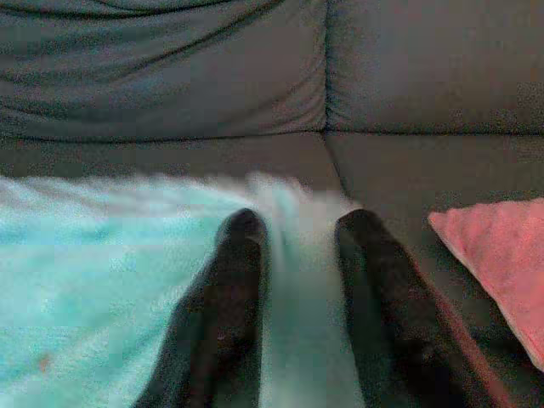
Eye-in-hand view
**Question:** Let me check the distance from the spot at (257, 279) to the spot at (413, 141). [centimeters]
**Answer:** 44.6 cm.

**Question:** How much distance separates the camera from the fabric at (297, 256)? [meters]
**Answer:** 0.101 m.

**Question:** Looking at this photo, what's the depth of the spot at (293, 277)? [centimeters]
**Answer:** 9.7 cm.

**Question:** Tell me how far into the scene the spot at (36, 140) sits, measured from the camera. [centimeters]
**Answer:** 38.9 cm.

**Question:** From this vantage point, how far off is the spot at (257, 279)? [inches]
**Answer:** 2.7 in.

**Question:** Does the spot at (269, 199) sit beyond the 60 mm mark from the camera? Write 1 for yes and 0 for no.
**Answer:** 1

